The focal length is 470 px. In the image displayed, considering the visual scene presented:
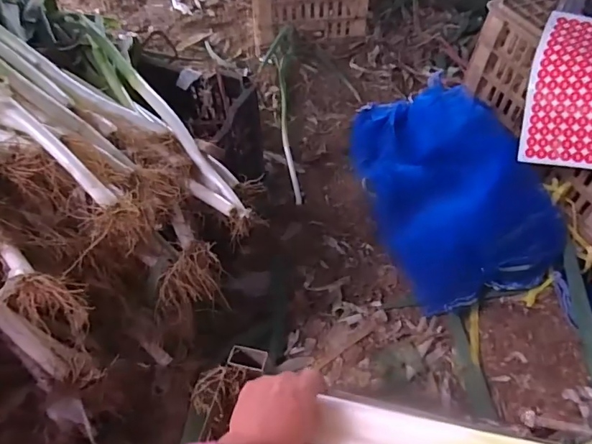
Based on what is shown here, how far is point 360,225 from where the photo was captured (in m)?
1.028

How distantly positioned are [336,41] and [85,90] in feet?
2.823

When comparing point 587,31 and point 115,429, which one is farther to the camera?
point 587,31

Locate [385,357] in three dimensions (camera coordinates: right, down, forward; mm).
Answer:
(159, 241, 833)

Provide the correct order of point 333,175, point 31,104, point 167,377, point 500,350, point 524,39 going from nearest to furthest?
point 31,104 < point 167,377 < point 500,350 < point 524,39 < point 333,175

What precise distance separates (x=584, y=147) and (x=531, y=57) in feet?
0.744

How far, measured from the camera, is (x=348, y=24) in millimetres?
1356

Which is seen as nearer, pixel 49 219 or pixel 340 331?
pixel 49 219

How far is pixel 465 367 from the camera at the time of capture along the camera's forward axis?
32.62 inches

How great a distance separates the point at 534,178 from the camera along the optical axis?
36.34 inches

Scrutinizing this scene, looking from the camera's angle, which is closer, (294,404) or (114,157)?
(294,404)

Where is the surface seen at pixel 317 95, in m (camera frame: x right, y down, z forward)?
(0.058, -0.348, 1.284)

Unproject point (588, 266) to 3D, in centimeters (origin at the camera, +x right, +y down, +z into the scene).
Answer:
(58.0, 8.9, 93.0)

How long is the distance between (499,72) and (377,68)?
1.301ft

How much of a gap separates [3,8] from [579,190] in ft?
3.777

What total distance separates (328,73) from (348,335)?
2.608 ft

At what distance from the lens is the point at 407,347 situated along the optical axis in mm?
841

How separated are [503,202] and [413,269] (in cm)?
22.2

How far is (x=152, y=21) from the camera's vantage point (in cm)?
151.6

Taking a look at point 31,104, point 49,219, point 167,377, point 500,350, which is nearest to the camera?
point 49,219

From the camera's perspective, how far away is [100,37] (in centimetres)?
86.1

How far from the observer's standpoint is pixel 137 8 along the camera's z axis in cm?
154.7

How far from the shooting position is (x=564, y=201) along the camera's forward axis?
97.3 cm
